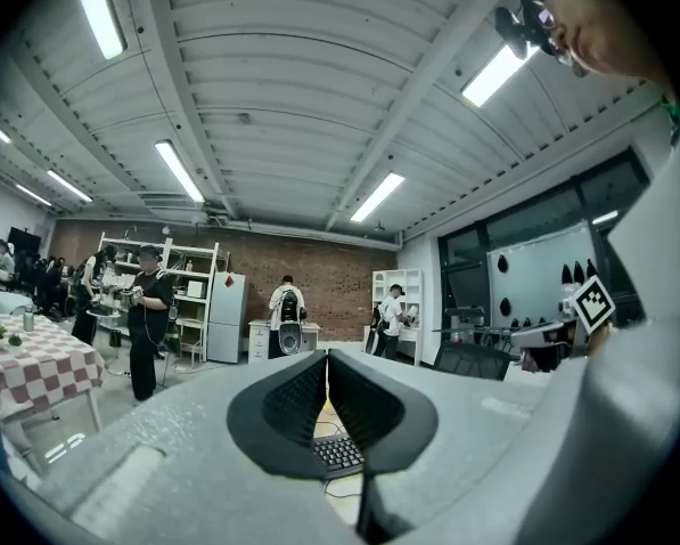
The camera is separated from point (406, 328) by 10 feet.
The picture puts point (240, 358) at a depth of 9 feet.
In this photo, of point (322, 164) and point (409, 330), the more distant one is point (409, 330).
